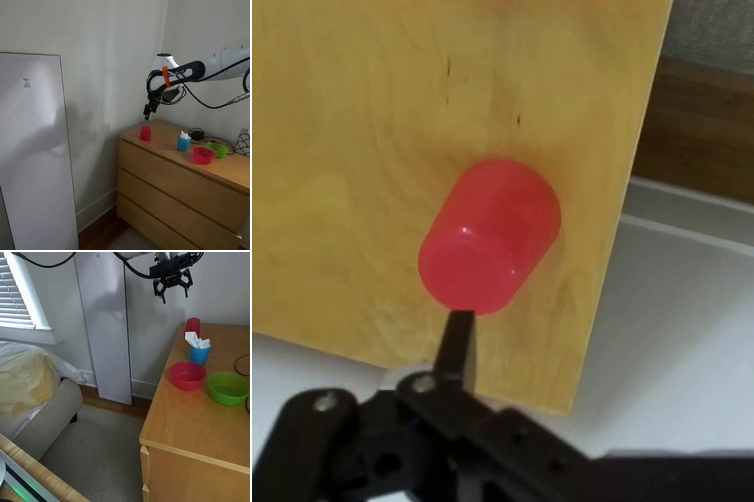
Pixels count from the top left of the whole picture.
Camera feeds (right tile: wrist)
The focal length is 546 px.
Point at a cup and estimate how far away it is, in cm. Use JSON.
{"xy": [491, 234], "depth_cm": 28.8}
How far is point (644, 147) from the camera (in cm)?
109.5
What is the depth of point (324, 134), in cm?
37.1
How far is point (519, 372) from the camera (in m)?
0.430
